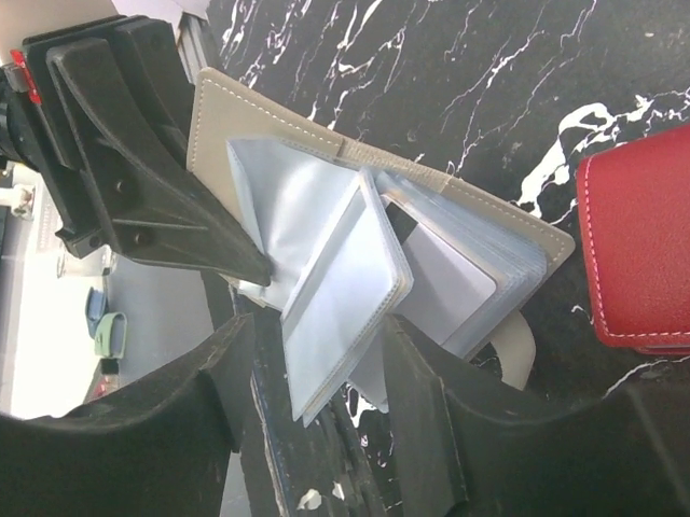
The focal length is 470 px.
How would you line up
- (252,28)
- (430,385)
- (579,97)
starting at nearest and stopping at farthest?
1. (430,385)
2. (579,97)
3. (252,28)

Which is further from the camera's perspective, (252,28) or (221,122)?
(252,28)

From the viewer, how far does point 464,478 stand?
66mm

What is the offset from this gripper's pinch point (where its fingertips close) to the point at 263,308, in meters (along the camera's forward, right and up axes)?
(0.260, -0.063, -0.024)

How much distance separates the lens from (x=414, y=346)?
10.9cm

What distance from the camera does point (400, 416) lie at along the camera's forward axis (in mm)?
116

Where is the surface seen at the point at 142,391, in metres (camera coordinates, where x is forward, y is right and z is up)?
(0.083, -0.037, -0.024)

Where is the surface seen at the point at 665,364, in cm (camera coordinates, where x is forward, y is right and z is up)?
(16.8, 11.2, -3.7)

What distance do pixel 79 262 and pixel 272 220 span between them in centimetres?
83.5

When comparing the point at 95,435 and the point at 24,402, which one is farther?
the point at 24,402

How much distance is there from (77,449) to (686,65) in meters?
0.22

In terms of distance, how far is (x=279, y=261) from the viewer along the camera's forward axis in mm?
204

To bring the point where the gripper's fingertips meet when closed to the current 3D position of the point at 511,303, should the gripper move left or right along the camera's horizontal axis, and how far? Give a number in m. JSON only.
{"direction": "right", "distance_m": 0.066}

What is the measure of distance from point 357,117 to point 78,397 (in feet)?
2.91

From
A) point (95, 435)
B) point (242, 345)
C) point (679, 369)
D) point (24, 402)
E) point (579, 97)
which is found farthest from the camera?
point (24, 402)

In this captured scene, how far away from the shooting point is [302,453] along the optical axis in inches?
13.23

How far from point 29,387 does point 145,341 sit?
187.0 centimetres

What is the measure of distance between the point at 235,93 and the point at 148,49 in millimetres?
61

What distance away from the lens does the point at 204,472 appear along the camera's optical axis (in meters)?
0.09

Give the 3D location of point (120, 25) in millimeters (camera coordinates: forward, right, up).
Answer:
(192, -95, 99)

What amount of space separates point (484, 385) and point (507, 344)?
13.1cm

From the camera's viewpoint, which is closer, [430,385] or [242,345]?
[430,385]

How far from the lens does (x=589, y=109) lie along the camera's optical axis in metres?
0.20

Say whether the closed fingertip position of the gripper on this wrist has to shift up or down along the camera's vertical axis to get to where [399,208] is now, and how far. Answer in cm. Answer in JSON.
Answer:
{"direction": "up", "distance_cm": 3.8}

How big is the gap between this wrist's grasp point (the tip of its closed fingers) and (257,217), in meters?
0.06

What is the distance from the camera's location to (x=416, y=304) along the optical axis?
171mm

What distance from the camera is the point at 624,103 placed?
190 millimetres
